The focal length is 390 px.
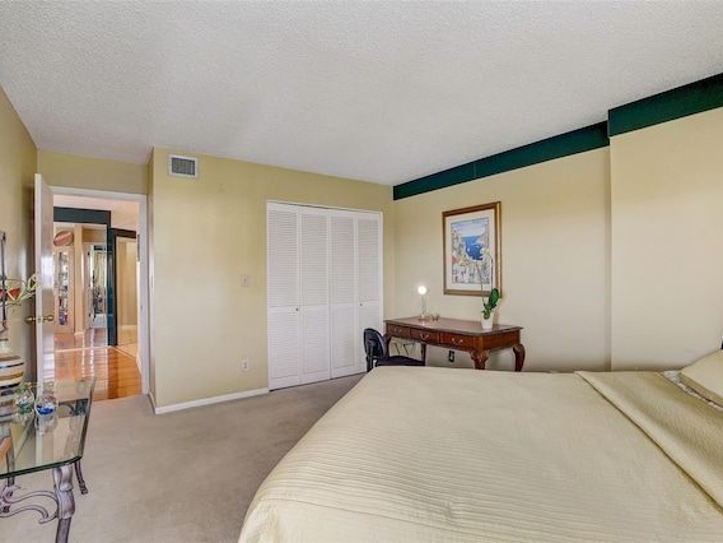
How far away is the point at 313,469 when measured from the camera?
1170mm

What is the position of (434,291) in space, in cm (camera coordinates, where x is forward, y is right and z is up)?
(454, 87, -23)

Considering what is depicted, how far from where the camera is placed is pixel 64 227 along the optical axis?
8408 millimetres

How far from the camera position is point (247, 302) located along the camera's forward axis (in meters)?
4.18

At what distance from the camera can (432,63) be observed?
2.13 meters

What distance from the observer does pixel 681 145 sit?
2360mm

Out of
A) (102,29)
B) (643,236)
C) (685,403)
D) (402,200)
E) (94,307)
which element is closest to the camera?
(685,403)

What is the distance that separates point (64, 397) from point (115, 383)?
3064mm

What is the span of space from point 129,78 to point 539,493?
2886 millimetres

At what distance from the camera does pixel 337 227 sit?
4.81 metres

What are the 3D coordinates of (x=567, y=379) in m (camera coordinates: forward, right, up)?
(2.02, 1.10, -0.57)

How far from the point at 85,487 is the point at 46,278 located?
199 centimetres

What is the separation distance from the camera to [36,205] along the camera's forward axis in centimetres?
313

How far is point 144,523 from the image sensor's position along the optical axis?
2072 mm

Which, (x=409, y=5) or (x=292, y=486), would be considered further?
(x=409, y=5)

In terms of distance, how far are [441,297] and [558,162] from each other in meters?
1.88

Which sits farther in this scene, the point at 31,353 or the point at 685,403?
the point at 31,353

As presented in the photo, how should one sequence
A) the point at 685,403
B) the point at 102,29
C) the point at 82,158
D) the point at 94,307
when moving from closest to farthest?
the point at 685,403 → the point at 102,29 → the point at 82,158 → the point at 94,307

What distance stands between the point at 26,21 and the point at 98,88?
66cm

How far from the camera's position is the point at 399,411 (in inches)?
63.5

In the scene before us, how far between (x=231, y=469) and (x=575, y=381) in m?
2.20

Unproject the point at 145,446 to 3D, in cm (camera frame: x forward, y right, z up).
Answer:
(299, -161, -131)

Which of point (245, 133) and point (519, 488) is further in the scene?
point (245, 133)
